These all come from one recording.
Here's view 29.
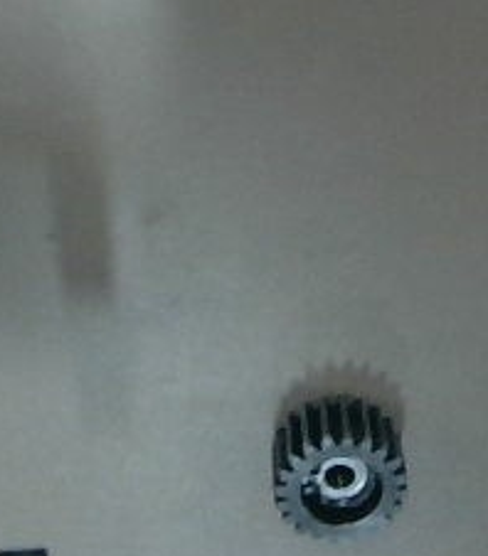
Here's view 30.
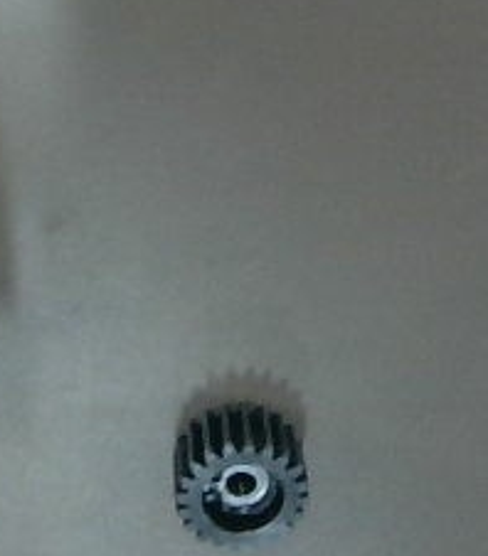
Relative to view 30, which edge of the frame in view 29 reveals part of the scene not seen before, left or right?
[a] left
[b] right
[a]
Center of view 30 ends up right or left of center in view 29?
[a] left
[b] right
[b]
